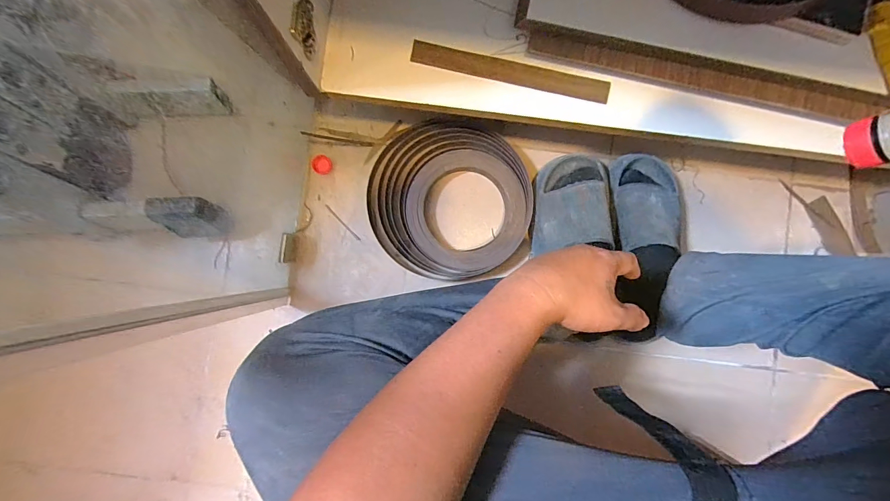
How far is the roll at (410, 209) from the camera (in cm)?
59.1
